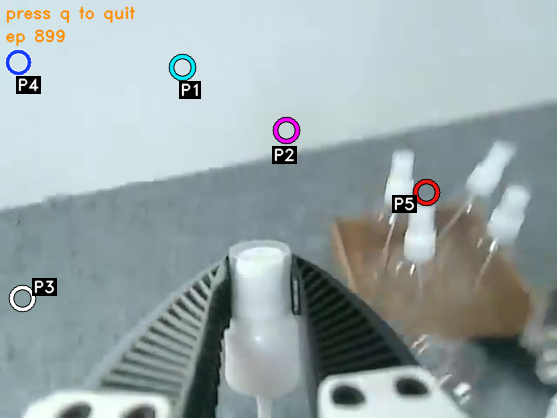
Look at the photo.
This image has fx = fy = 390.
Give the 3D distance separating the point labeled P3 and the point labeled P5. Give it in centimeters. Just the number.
47
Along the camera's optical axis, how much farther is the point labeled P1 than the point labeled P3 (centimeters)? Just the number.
7
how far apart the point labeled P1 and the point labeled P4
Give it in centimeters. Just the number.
17
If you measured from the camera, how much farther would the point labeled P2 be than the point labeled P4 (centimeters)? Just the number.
13
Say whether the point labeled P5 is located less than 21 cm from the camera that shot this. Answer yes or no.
No
